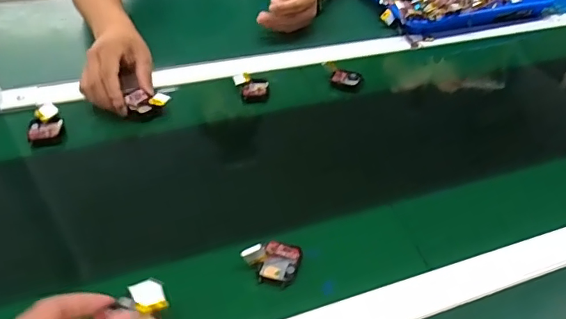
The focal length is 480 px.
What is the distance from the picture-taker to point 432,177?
163.2 cm

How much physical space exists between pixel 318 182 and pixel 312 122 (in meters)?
0.213

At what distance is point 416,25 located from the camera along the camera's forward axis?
780mm

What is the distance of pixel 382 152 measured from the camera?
166.7 cm

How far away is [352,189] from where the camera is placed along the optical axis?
5.582 feet

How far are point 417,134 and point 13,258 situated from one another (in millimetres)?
1220

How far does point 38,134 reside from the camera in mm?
605

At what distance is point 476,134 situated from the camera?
1.551 metres

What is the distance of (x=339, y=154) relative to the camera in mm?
1676

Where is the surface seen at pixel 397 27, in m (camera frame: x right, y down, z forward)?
(0.198, -0.226, 0.820)

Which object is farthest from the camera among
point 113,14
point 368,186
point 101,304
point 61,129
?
point 368,186

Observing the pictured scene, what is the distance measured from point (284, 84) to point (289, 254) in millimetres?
340

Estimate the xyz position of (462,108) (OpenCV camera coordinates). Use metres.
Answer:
(0.590, -0.167, 1.530)

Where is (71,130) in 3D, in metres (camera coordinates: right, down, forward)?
(-0.258, -0.036, 0.638)

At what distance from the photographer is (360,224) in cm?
50.1

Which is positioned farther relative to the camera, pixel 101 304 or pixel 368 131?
pixel 368 131

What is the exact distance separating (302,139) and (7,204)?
3.388 ft

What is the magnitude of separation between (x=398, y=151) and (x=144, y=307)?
4.483 feet

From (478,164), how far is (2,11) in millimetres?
1348

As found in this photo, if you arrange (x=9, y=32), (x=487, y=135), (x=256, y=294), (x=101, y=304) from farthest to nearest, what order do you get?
(x=487, y=135)
(x=9, y=32)
(x=256, y=294)
(x=101, y=304)

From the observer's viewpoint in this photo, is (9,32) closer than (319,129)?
Yes

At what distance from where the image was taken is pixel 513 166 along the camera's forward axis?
1.530 meters

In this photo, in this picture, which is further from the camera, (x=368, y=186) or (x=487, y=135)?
(x=368, y=186)
